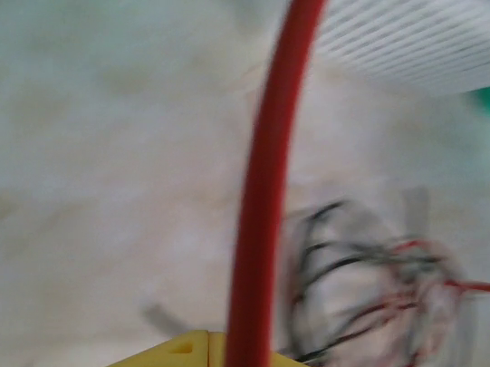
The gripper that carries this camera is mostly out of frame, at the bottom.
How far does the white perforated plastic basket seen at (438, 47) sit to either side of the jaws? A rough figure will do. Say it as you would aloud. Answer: Fourteen centimetres to the right
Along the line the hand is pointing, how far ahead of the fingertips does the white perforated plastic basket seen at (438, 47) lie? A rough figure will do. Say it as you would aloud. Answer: Seventeen centimetres
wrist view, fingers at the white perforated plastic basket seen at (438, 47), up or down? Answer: Up
